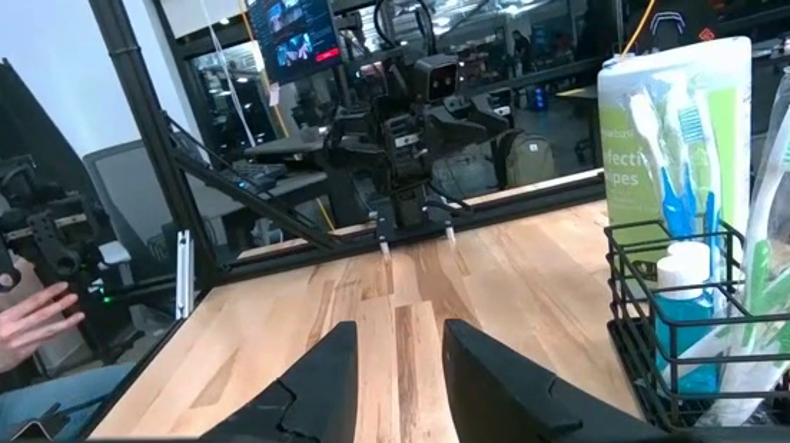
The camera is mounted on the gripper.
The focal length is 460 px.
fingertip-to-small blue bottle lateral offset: right by 181 mm
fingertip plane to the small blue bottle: 150 mm
